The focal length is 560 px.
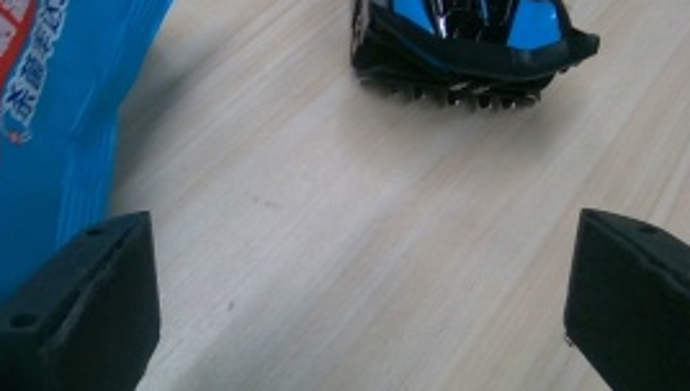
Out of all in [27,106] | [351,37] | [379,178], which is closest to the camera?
[27,106]

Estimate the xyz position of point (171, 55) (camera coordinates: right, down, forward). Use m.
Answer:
(-0.057, -0.046, 0.179)

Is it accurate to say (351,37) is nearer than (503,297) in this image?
No

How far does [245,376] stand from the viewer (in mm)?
135

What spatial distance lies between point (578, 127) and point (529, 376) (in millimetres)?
90

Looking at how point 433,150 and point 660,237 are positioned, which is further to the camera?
point 433,150

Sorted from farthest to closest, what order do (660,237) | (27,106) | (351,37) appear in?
(351,37) > (27,106) > (660,237)

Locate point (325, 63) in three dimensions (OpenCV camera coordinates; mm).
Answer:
(-7, -45, 189)

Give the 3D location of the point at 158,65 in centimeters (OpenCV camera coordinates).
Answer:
(-6.0, -4.2, 17.6)

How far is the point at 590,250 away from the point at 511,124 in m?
0.103

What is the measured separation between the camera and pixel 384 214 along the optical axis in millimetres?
164

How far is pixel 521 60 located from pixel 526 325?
0.073 metres

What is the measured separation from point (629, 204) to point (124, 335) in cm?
16.1

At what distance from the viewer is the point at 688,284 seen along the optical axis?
0.245 ft

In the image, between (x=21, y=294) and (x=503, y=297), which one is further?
(x=503, y=297)

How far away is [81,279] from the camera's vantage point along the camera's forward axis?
0.224 ft

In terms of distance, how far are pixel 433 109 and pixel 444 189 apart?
0.099 feet

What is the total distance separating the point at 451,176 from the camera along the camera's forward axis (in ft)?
0.575

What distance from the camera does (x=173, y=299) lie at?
14.1 cm

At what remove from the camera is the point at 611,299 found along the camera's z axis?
0.291 feet

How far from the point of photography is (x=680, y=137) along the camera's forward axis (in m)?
0.201

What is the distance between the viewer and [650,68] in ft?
0.708
